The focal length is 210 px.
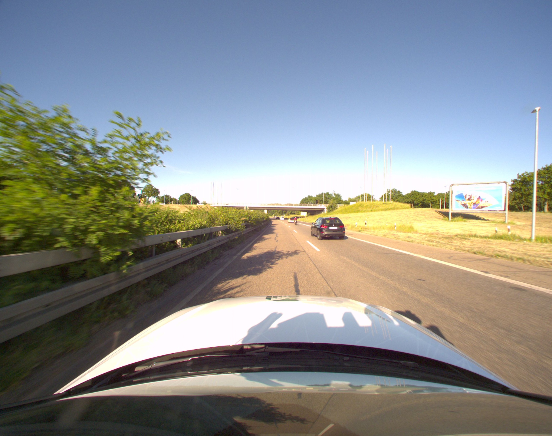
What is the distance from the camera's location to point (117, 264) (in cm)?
310

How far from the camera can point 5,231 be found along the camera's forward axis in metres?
2.24

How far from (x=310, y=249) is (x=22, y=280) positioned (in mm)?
8616

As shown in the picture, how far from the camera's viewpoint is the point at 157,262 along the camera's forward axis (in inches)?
163

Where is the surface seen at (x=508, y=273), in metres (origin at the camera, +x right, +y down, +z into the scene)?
(5.99, 1.46, 5.40)

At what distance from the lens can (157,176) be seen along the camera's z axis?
10.9 feet

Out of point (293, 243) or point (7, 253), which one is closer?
point (7, 253)

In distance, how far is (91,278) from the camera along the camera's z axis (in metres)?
2.92

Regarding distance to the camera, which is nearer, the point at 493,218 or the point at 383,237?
the point at 383,237

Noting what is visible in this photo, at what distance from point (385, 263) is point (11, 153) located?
27.1 ft

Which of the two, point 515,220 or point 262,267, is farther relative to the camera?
point 515,220

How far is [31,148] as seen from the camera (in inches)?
99.1

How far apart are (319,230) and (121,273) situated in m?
11.3

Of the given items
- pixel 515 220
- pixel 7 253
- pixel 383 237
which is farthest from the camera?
pixel 515 220

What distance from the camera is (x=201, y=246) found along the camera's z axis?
6.42 metres

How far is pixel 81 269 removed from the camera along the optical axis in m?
2.80

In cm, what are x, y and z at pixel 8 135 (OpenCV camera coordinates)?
(-293, -86, 223)

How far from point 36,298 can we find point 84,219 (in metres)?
0.86

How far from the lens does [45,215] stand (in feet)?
7.86

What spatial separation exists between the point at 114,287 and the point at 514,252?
519 inches

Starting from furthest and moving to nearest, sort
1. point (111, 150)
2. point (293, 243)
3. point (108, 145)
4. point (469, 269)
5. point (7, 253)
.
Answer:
point (293, 243)
point (469, 269)
point (111, 150)
point (108, 145)
point (7, 253)

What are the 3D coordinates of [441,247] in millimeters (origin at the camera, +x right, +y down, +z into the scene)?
(7865, 1462, 10079)

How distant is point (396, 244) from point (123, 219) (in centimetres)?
1189
